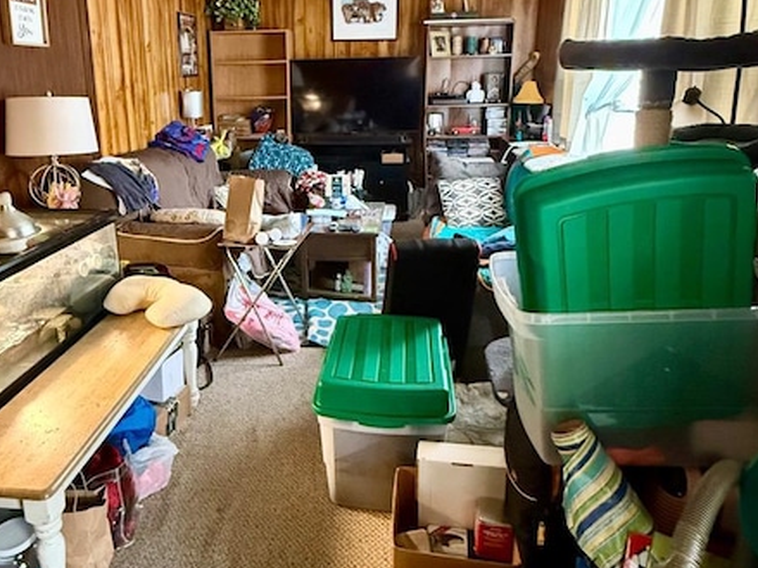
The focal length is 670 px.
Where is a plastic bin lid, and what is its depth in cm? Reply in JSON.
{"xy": [639, 232], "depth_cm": 124.5}
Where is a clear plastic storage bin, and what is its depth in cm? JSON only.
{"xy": [660, 368], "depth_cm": 129.9}
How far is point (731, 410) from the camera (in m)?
1.333
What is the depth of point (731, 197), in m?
1.214
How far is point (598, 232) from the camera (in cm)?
124.9
